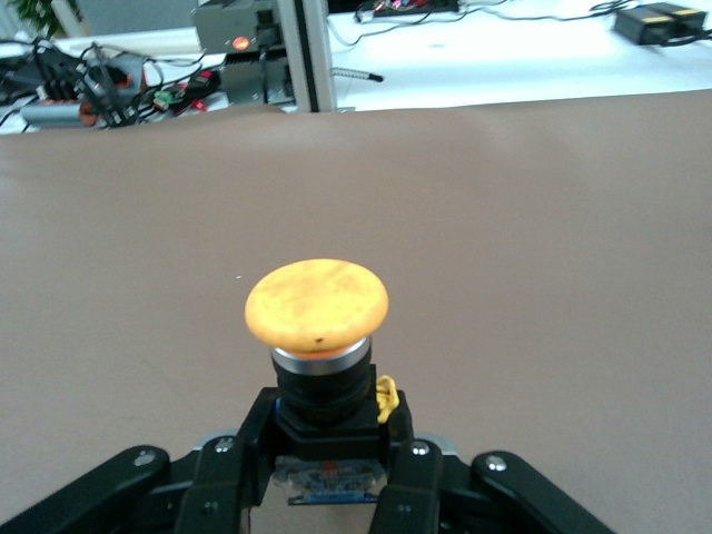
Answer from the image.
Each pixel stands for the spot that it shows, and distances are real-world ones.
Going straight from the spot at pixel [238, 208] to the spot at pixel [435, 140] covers 7.7 inches.
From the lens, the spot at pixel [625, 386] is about 7.7 inches away.
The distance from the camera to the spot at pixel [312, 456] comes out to 4.9 inches.
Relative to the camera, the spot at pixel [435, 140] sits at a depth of 16.2 inches.
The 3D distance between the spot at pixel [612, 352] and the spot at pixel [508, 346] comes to 1.9 inches.
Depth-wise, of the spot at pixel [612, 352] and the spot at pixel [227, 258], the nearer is the spot at pixel [612, 352].
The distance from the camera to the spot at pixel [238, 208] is 13.9 inches.
